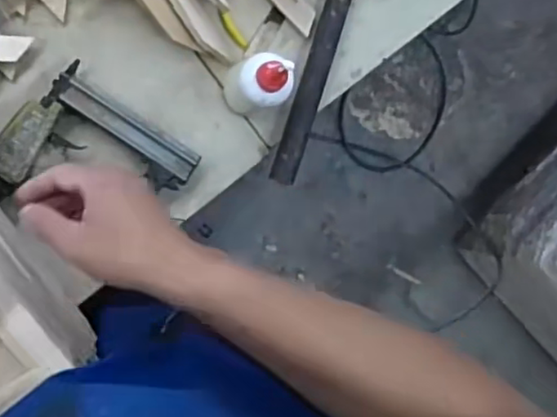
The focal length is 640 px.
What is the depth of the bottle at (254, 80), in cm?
65.1
